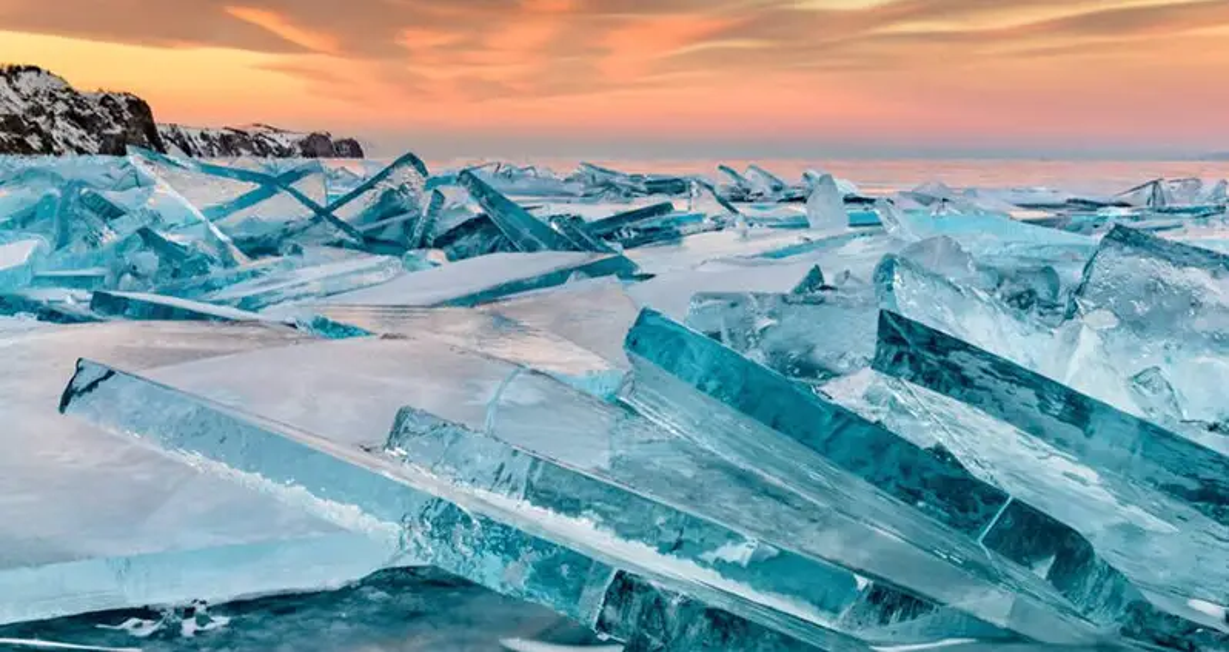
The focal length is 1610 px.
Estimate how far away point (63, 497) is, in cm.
366.3
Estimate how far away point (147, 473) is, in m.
3.744
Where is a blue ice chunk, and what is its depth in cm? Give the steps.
Position in the image: (815, 424)
Edges: (633, 329), (994, 514)
Size in pixels = sqrt((994 - 633)**2 + (514 - 329)**2) = 406 px
True size ~ 86.6 cm
Depth = focal length * true size / size in pixels = 1610 * 86.6 / 406 = 343.4 cm
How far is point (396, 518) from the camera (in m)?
3.351
